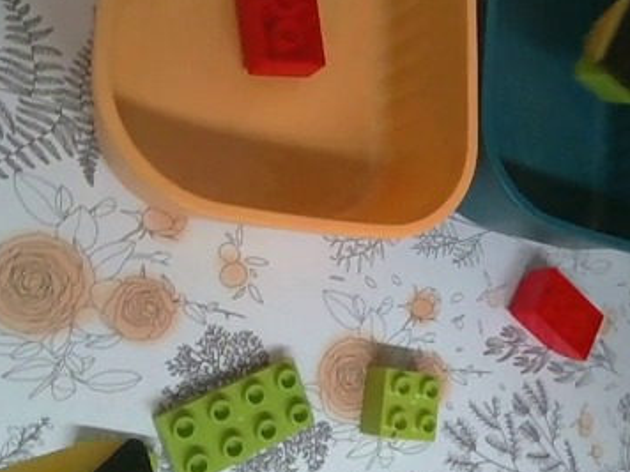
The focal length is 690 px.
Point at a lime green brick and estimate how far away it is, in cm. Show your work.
Pixel: (232, 423)
Opposite edges: (167, 453), (305, 393)
Size in the image = √((305 − 167)² + (453 − 393)²) = 150 px
Physical size ≈ 6.3 cm
Distance from the camera = focal length × physical size / size in the image = 690 × 6.3 / 150 = 29.0 cm
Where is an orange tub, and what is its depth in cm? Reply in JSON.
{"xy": [363, 145], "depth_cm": 35.3}
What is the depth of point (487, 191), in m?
0.331
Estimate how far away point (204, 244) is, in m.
0.305
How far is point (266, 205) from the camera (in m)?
0.320
